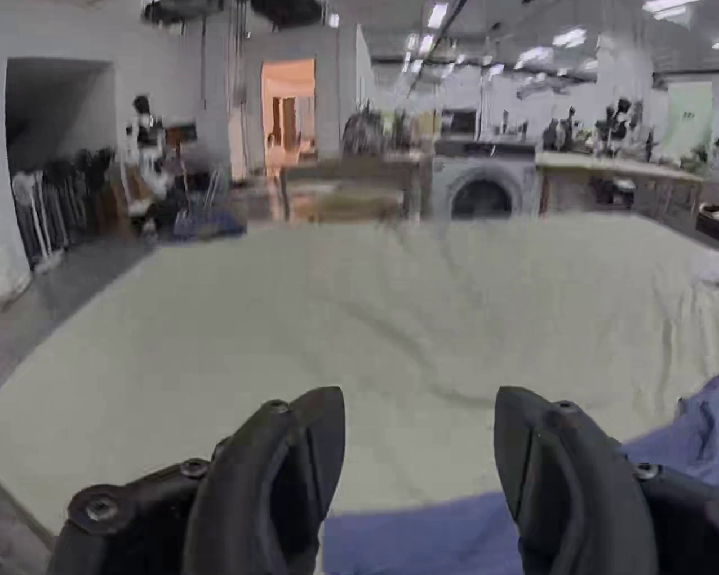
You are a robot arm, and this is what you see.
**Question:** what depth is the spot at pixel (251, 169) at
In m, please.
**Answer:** 6.380 metres

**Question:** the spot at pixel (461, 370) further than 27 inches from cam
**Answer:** no

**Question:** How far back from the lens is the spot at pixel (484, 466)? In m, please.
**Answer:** 0.331 metres

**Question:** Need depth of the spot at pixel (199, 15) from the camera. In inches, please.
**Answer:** 160.5 inches

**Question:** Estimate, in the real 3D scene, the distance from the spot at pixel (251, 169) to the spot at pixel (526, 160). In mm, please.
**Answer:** 6144 millimetres

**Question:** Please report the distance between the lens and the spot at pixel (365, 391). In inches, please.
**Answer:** 18.1 inches

